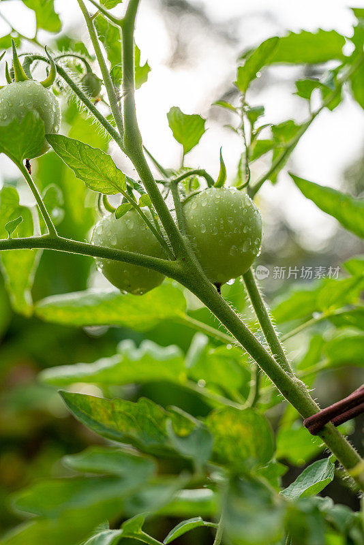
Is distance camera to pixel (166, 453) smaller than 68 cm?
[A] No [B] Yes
[B] Yes
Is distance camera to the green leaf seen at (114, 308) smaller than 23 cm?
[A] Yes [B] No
[B] No
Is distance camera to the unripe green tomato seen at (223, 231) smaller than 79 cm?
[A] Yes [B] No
[A] Yes
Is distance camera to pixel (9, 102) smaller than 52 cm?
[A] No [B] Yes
[B] Yes
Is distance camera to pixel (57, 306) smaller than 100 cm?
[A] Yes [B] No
[A] Yes
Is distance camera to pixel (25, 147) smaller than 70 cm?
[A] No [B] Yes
[B] Yes
